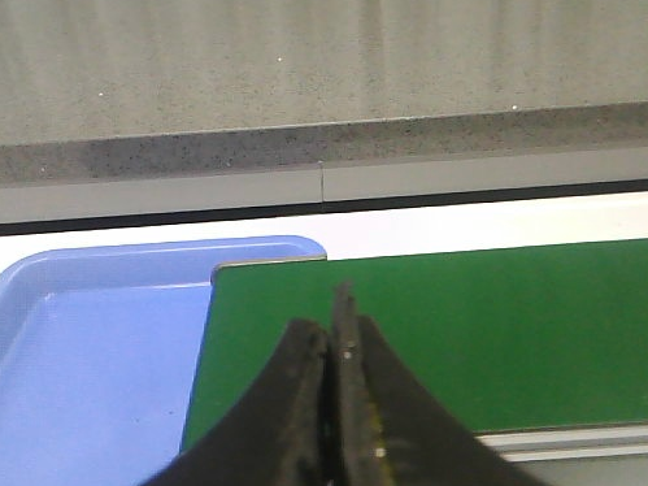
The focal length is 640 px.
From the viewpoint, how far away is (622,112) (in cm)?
54.9

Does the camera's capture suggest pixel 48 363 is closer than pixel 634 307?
No

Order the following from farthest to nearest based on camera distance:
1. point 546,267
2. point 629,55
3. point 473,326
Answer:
point 629,55, point 546,267, point 473,326

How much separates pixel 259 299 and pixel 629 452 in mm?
221

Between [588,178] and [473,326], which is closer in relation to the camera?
[473,326]

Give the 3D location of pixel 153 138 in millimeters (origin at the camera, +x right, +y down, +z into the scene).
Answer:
(-150, -93, 565)

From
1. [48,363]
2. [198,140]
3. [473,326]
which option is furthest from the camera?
[198,140]

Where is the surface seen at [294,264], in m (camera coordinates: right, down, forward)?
(-0.020, 0.014, 0.433)

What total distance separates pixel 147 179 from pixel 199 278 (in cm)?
12.3

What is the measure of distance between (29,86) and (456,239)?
473 mm

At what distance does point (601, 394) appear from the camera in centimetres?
32.8

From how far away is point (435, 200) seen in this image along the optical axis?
61.5 centimetres

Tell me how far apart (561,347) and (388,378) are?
0.30 meters

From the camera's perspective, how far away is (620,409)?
320mm

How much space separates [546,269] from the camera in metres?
0.41

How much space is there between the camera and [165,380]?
1.464ft

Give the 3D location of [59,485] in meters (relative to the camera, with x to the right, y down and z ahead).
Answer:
(-0.154, 0.140, 0.384)

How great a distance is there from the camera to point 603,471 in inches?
14.53

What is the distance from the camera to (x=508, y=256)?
427 mm

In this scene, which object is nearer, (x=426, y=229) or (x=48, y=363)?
(x=48, y=363)

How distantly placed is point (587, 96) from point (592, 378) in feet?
1.03

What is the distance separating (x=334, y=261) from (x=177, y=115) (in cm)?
25.4

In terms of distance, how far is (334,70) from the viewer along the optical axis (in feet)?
2.19
